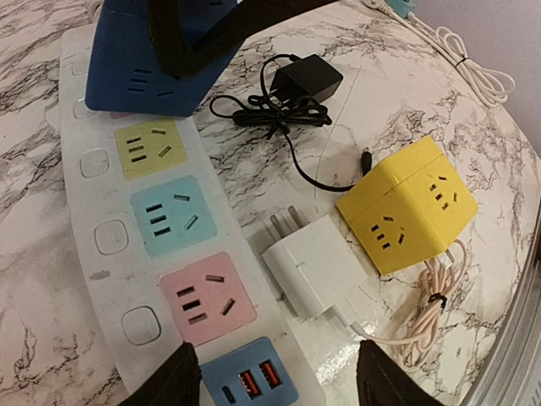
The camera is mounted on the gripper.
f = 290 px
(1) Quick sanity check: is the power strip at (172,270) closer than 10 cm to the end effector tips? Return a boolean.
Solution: True
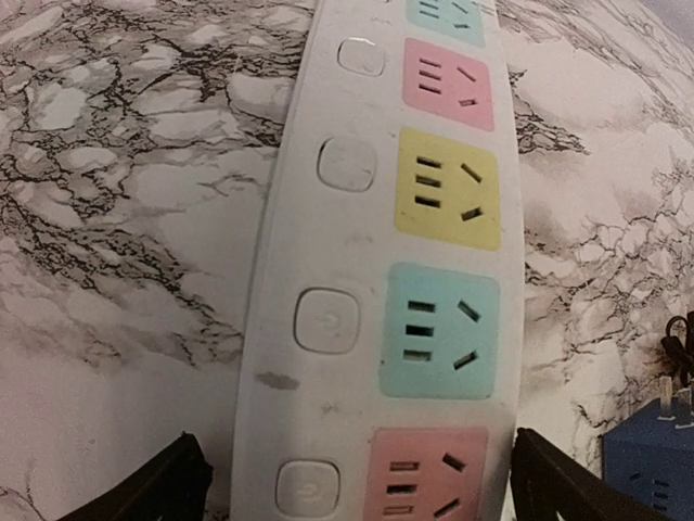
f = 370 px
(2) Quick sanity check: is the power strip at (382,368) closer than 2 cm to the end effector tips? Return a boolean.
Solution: False
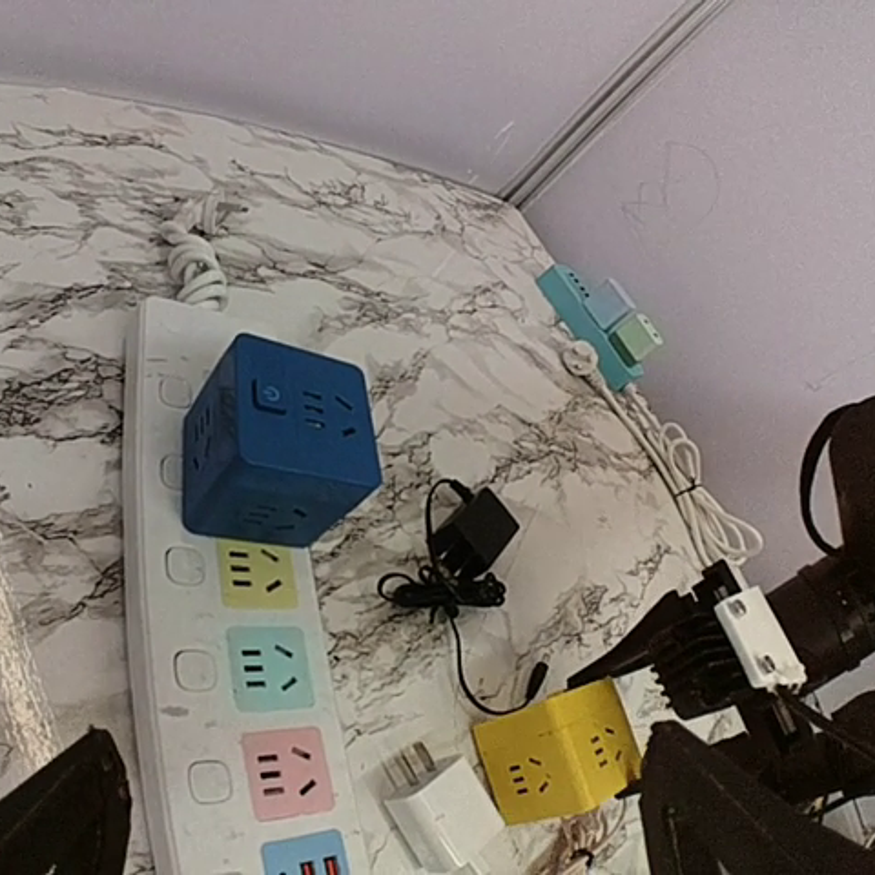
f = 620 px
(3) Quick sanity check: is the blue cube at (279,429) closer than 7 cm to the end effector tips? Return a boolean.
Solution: False
